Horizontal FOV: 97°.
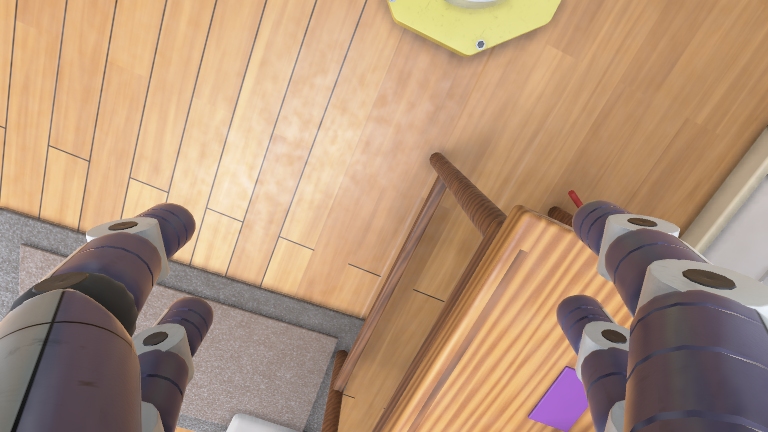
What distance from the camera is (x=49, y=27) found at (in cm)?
99.9

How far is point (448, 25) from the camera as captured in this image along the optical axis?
954 mm

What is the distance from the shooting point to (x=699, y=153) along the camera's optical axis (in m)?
1.110

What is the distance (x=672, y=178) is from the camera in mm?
1136

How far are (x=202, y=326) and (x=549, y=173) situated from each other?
115.8 cm

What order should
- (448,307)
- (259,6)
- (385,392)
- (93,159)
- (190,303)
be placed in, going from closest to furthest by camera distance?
(190,303) → (448,307) → (259,6) → (93,159) → (385,392)

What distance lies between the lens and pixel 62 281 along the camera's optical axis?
0.332 ft

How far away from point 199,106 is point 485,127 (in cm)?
89.6

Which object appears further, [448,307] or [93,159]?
[93,159]

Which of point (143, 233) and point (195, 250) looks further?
point (195, 250)

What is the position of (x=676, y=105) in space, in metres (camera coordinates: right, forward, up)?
(0.904, 1.063, 0.342)

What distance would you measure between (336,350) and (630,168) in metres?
1.220

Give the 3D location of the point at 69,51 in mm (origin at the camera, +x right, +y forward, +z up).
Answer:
(-932, 1019, 488)

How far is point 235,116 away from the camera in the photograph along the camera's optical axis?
1.077 m

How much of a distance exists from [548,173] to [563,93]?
0.815 feet

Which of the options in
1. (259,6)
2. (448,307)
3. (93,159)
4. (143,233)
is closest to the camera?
(143,233)

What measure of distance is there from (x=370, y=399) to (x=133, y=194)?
3.892ft

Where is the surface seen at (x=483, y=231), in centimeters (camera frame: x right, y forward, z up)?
(14.6, 50.4, -2.3)

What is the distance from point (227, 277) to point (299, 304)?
277 mm

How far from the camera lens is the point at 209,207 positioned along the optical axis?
1.173 meters

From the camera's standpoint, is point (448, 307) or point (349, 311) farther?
point (349, 311)

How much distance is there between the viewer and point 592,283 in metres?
0.382

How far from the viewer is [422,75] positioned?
1037mm
